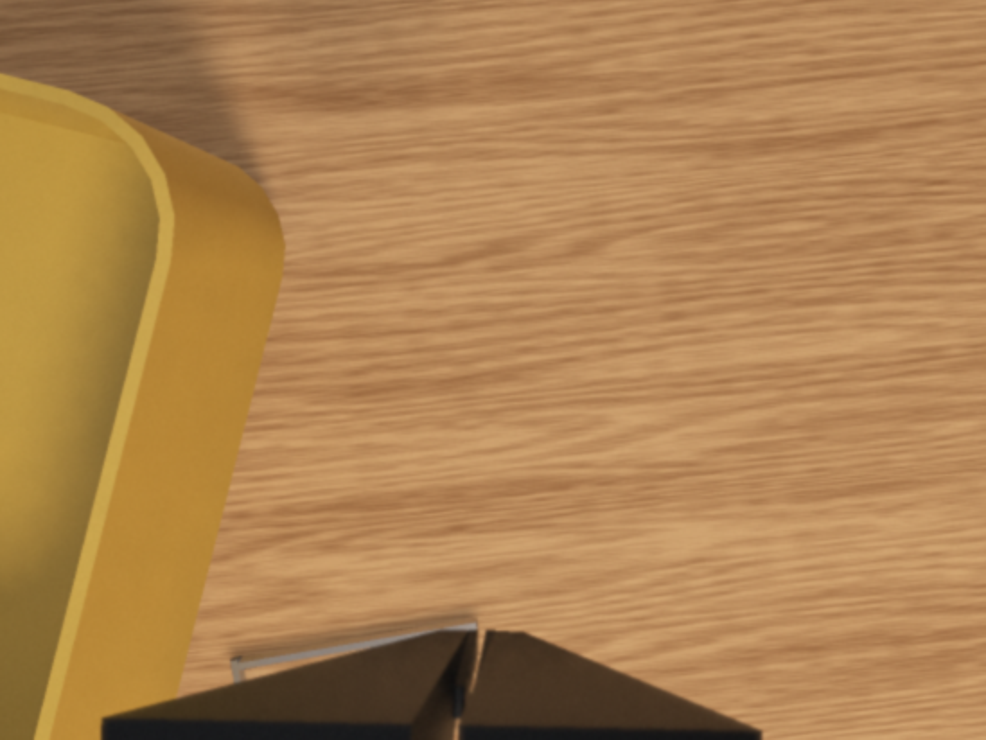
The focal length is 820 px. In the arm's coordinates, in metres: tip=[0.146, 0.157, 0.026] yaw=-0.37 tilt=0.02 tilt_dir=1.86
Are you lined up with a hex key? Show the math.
Hex key: at (338, 647)
Going straight down, the gripper lands at: (521, 484)
Offset right in the image ~ -0.054 m
Offset up in the image ~ -0.050 m
Image right, in the arm's axes = (cos(yaw), sin(yaw)) = (cos(-0.37), sin(-0.37)) = (0.932, -0.362)
Image up, in the arm's axes = (-sin(yaw), cos(yaw)) = (0.362, 0.932)
Move = offset right * image right + offset up * image up = -0.054 * (0.932, -0.362) + (-0.050) * (0.362, 0.932) = (-0.068, -0.027) m
Goal = tip + move = (0.146, 0.157) + (-0.068, -0.027) = (0.078, 0.130) m
Length of the move = sqrt((-0.068)**2 + (-0.027)**2) = 0.073 m
Lined up (within 0.02 m)? 0.073 >= 0.02, so no
